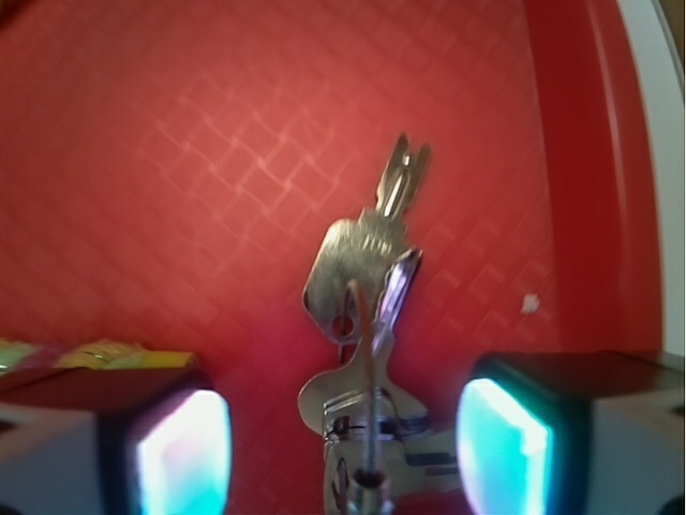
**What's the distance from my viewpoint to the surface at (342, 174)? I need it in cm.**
8.8

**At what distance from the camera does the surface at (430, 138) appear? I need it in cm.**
8.8

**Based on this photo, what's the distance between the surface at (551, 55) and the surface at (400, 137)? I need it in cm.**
4.4

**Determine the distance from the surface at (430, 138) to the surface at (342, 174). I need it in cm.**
2.4

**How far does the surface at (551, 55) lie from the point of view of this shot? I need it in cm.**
8.4

